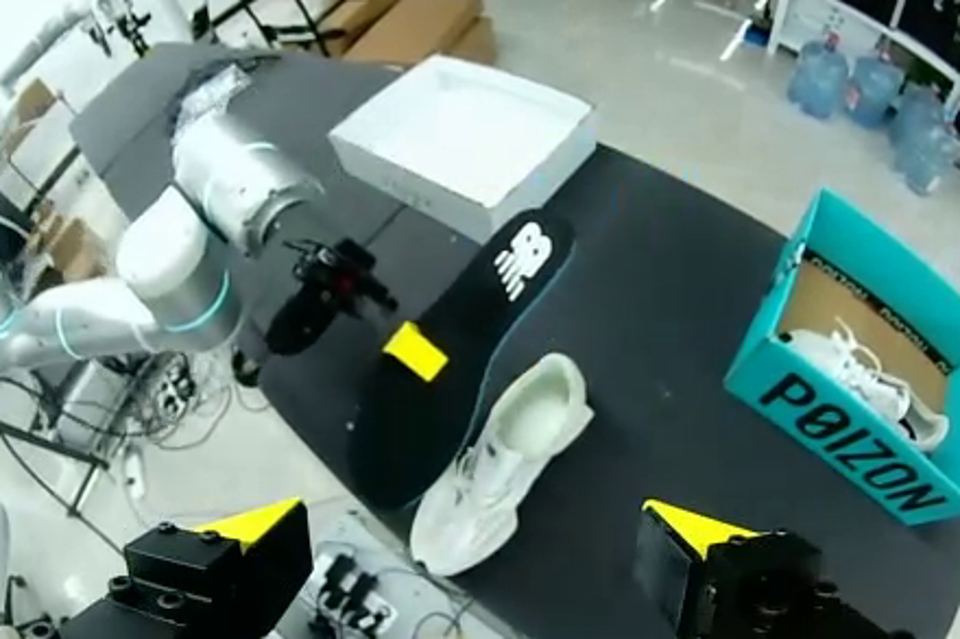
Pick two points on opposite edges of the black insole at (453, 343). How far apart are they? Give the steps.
Physical size ≈ 25.2 cm
Endpoints: (367, 499), (527, 212)
Size in the image = √((527 − 367)² + (499 − 212)²) = 329 px
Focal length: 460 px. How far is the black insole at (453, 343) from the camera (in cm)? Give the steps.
Distance from the camera = focal length × physical size ÷ size in the image = 460 × 25.2 ÷ 329 = 35.2 cm
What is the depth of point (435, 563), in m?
0.478
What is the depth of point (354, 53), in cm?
180.0
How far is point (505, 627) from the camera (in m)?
1.033
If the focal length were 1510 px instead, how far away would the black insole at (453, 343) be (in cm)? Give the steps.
Distance from the camera = focal length × physical size ÷ size in the image = 1510 × 25.2 ÷ 329 = 115.7 cm
